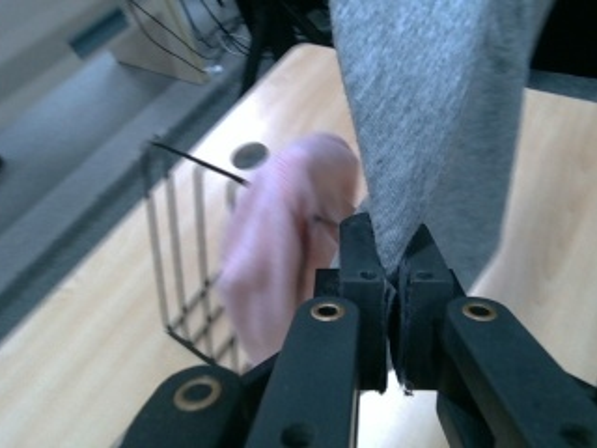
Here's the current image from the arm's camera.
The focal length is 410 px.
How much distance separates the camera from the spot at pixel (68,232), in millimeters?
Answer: 1376 millimeters.
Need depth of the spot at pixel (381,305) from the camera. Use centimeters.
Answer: 8.1 centimeters.
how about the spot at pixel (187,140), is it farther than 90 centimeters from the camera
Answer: Yes.
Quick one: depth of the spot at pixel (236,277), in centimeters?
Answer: 25.0 centimeters.
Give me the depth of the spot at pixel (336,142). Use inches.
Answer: 10.7 inches.
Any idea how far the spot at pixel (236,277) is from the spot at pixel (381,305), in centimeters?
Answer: 17.8 centimeters.
